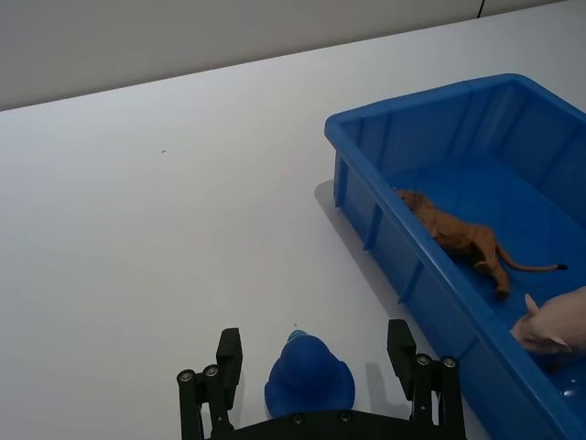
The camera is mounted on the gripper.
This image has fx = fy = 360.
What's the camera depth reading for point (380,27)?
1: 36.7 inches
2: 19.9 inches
2
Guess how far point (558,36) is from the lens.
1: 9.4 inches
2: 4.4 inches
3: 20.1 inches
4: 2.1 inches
3
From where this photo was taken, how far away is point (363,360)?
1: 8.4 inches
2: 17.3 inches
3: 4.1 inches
1
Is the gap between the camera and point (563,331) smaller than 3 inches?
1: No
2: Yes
1
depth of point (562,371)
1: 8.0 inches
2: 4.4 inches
1
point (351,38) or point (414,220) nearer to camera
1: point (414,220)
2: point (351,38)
1
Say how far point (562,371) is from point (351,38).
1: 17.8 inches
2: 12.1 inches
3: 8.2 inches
1
